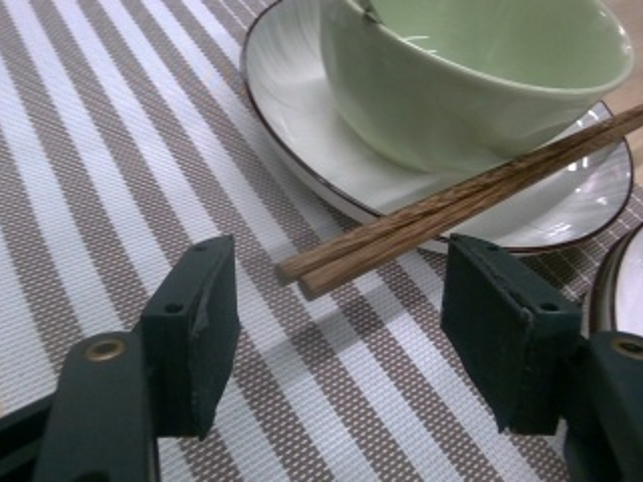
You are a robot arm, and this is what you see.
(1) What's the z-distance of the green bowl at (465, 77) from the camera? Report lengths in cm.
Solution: I'd estimate 13.3 cm.
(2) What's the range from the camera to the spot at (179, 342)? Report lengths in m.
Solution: Around 0.067 m.
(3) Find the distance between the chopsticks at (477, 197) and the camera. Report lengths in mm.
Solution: 155 mm.
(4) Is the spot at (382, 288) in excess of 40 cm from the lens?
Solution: No
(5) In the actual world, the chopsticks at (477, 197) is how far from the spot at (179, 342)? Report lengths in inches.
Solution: About 4.7 in.
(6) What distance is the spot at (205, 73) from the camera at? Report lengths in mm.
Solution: 222 mm from the camera.
